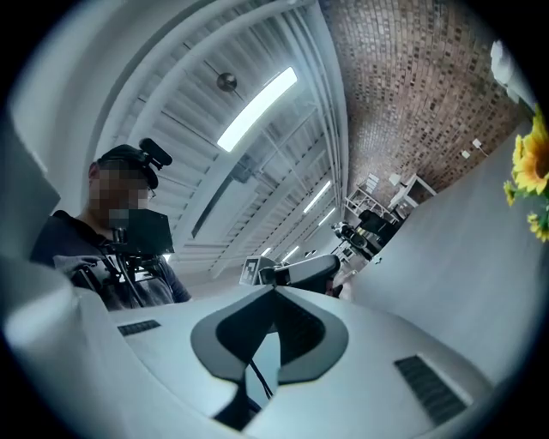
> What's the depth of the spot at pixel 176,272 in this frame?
approximately 281.3 cm
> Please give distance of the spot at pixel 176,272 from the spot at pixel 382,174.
approximately 574.9 cm
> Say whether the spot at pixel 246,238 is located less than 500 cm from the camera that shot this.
yes
